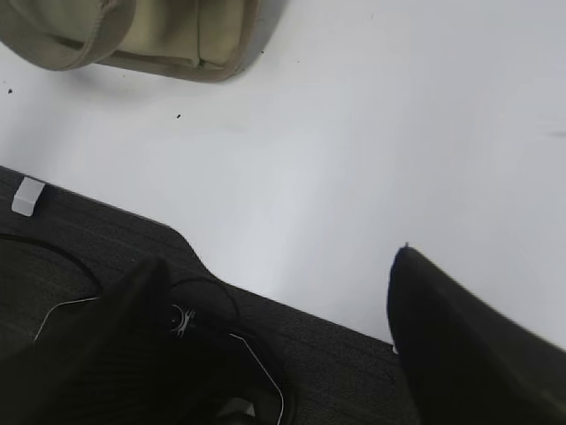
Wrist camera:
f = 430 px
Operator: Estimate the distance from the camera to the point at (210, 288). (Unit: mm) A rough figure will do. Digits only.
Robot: 1030
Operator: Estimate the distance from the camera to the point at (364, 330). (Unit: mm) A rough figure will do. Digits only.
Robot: 297
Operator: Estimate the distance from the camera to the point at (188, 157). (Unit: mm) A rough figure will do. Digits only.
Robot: 342
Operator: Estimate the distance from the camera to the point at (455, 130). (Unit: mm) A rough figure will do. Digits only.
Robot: 333
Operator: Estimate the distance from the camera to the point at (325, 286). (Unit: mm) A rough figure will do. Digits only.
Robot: 307
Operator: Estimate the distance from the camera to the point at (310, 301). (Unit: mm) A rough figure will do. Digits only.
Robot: 305
